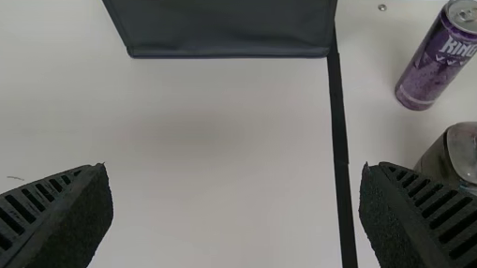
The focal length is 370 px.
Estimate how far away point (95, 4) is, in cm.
57.7
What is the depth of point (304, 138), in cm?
48.6
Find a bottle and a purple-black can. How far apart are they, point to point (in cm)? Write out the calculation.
Bottle: pixel (474, 157), depth ≈ 33.0 cm
Purple-black can: pixel (466, 22), depth ≈ 37.7 cm
Difference across the image ≈ 14.1 cm
Depth difference = 37.7 - 33.0 = 4.7 cm
Distance = sqrt(difference across the image^2 + depth difference^2) = sqrt(14.1^2 + 4.7^2) = 14.9 cm
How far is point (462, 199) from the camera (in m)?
0.087
